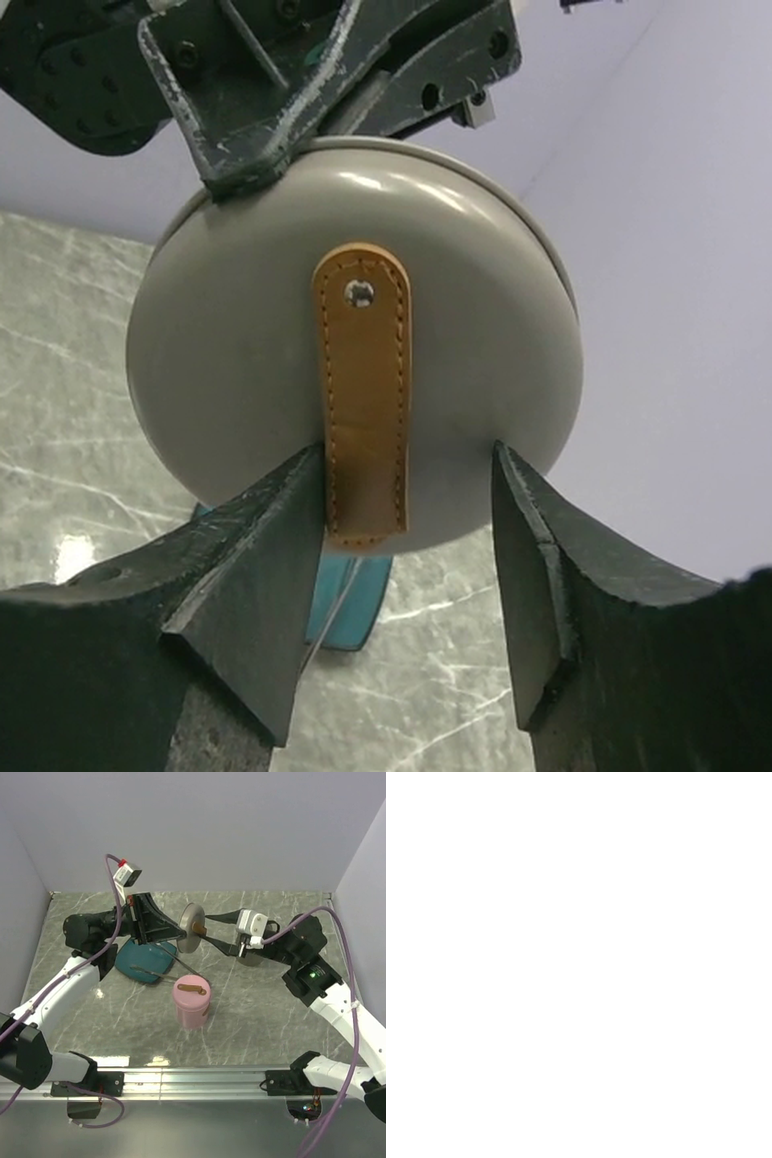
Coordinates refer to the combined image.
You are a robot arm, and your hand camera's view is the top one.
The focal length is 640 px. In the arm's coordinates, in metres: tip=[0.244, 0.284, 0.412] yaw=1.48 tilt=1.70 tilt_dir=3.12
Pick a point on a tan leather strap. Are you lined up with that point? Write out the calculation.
Tan leather strap: at (364, 388)
Spot straight below the gripper: (406, 461)
Error right in the image ≈ -0.020 m
Error up in the image ≈ -0.004 m
Image right, in the arm's axes = (cos(yaw), sin(yaw)) = (cos(1.48), sin(1.48)) = (0.091, 0.996)
Image up, in the arm's axes = (-sin(yaw), cos(yaw)) = (-0.996, 0.091)
Move = error right * image right + error up * image up = -0.020 * (0.091, 0.996) + (-0.004) * (-0.996, 0.091) = (0.002, -0.020) m
Target = tip + move = (0.244, 0.284) + (0.002, -0.020) = (0.246, 0.264) m
Length of the move = sqrt(0.002^2 + (-0.020)^2) = 0.02010 m
Lined up (within 0.02 m)? 0.02010 >= 0.02, so no
